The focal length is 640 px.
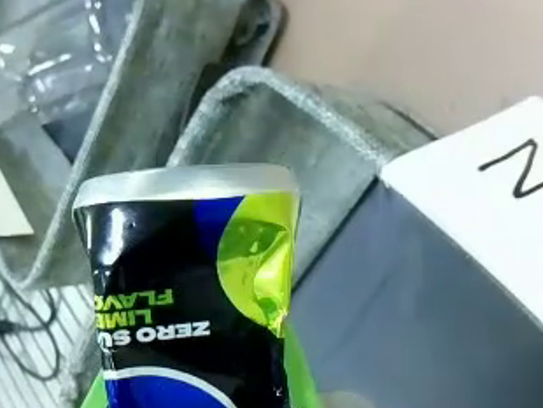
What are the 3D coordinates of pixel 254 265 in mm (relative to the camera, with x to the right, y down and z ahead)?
(-3, 11, 119)

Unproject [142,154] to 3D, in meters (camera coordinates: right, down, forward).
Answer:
(-0.072, -0.028, 0.353)

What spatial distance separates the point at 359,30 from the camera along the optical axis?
0.293 metres

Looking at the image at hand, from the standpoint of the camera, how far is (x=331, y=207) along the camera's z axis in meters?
0.299

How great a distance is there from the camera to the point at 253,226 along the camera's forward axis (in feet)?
0.389

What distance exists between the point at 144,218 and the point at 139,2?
20.8 centimetres

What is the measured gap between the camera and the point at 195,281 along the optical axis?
0.382ft

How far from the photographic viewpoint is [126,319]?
11.5 cm

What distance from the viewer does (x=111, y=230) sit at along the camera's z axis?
0.373ft

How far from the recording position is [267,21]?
33.5 centimetres

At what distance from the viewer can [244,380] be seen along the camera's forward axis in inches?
4.69

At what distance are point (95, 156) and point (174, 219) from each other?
0.230m

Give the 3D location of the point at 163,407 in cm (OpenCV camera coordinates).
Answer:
(-2.0, 3.9, 11.6)

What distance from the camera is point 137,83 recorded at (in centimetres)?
32.0
